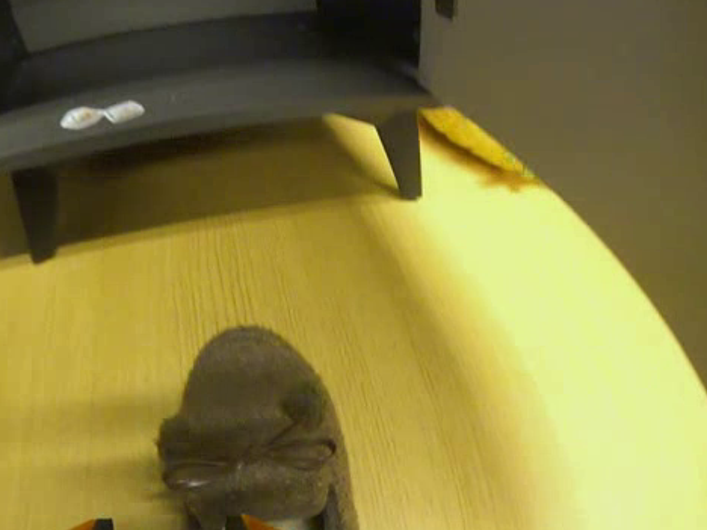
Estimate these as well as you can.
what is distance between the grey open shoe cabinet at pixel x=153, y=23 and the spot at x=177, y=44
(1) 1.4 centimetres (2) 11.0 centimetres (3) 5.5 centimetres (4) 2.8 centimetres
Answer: 2
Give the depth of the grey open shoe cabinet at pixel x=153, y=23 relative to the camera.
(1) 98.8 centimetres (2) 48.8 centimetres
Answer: 2
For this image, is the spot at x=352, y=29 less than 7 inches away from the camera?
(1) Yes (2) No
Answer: 2
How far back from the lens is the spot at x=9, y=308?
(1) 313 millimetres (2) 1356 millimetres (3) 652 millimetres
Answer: 1
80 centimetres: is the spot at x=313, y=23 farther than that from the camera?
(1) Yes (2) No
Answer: 2
